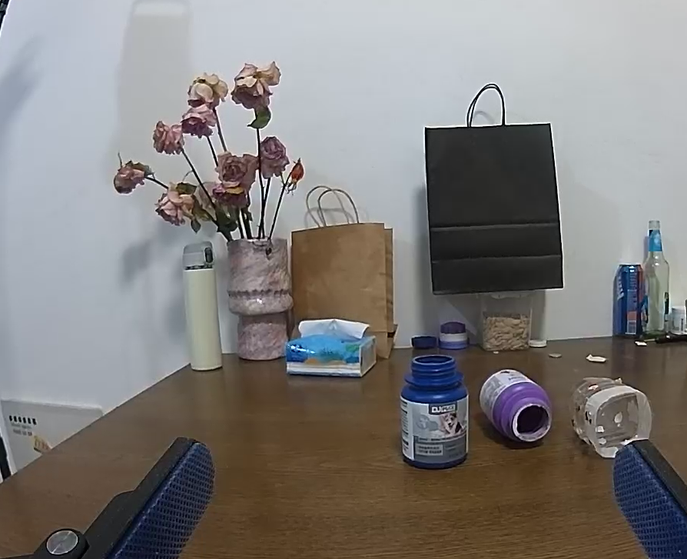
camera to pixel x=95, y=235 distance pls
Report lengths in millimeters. Around 1072 millimeters.
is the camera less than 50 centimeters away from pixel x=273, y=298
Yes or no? No.
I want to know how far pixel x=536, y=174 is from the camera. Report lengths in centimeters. Around 82.8 centimeters.
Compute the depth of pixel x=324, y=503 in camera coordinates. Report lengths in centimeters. Around 35.9 centimeters.
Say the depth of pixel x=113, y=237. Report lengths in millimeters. Around 1067 millimeters.
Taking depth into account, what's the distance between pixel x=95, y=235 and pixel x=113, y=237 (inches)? Around 2.3 inches.
